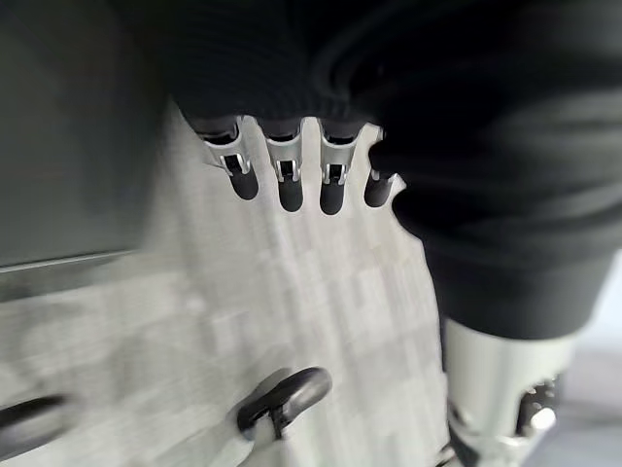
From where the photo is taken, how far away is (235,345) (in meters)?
0.586

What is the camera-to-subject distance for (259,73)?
0.180 feet

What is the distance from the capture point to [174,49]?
4.9 cm

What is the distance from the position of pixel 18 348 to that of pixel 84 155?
1.370 ft

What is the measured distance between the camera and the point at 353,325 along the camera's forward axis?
0.760 meters

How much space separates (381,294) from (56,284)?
0.682 metres

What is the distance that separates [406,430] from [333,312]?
38.5 cm

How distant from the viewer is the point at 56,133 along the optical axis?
0.523ft

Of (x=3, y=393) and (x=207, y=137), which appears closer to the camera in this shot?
(x=207, y=137)

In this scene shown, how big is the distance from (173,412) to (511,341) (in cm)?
58.0

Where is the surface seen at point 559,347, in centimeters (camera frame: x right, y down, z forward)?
(6.1, 2.4, 7.6)

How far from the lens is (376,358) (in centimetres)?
78.4

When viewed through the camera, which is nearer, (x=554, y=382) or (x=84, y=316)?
(x=554, y=382)

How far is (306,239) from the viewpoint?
722mm

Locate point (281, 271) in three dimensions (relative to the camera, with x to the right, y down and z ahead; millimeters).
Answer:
(-79, 46, 670)

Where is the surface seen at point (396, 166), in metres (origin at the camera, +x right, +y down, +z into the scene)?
(0.016, -0.017, 0.062)

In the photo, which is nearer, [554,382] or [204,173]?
[554,382]

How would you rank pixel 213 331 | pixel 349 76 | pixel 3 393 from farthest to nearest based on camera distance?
pixel 213 331 → pixel 3 393 → pixel 349 76

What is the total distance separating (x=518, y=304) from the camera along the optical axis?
0.069m

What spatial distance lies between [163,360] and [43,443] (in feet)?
0.580

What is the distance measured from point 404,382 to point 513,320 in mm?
849

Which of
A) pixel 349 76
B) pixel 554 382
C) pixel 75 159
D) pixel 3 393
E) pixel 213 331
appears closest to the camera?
pixel 349 76

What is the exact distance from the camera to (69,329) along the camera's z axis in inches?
17.92
